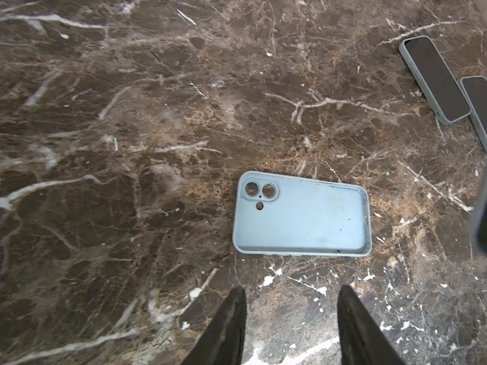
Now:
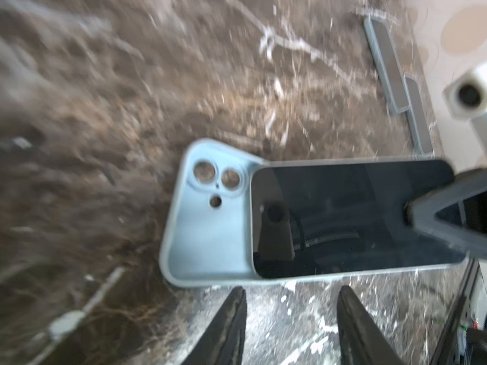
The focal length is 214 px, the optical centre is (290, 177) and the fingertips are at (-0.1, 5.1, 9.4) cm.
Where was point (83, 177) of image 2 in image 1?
[198, 222]
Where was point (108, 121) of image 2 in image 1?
[207, 193]
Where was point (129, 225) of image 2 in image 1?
[218, 246]
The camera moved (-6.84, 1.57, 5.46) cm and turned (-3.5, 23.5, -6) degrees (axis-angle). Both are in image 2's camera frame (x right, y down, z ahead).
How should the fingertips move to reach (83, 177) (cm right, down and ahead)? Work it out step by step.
Match in image 1: (198, 222)
Lens distortion: small, but non-square pixels can throw off triangulation
Estimated depth ≈ 9.7 cm
Right of the camera = (x - centre x) · depth / focal length = (83 - 290) · 9.7 / 214 = -9.4 cm
Down from the camera = (y - centre y) · depth / focal length = (177 - 177) · 9.7 / 214 = 0.0 cm
From the fingertips = (right, down, depth) - fingertips = (-9.4, 0.0, 9.7) - (-0.1, 5.1, 9.4) = (-9.3, -5.1, 0.3) cm
Between the fingers? no
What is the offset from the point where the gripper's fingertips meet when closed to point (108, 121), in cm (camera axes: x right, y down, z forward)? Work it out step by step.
Match in image 1: (207, 193)
Lens distortion: small, but non-square pixels can throw off triangulation
Estimated depth ≈ 10.6 cm
Right of the camera ≈ -9.1 cm
Down from the camera ≈ -2.6 cm
From the fingertips = (right, down, depth) - fingertips = (-9.1, -2.6, 10.6) - (-0.1, 5.1, 9.4) = (-9.0, -7.7, 1.2) cm
Between the fingers? no
